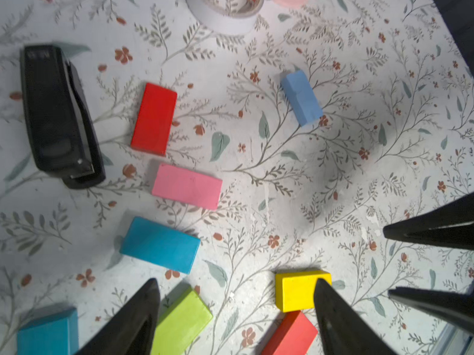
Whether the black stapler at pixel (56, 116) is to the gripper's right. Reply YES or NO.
NO
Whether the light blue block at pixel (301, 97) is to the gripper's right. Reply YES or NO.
YES
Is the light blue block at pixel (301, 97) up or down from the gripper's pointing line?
up
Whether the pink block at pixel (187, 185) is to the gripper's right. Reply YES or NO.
NO
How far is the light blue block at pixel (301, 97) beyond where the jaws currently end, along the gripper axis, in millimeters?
198 millimeters
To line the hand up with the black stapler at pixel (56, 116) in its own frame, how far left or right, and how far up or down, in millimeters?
122 millimeters to the left; 59 millimeters up
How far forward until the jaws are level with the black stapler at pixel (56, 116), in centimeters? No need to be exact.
8 centimeters
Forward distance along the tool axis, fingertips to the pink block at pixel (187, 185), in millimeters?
100 millimeters
